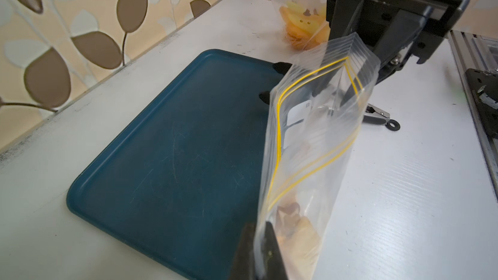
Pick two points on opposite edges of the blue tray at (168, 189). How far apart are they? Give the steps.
True span ≈ 37.7 cm
Edges: (139, 251), (245, 56)
Apparent span = √((245 - 139)² + (251 - 56)²) = 222 px
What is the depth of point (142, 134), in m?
0.332
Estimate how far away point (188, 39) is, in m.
0.531
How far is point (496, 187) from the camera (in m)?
0.292
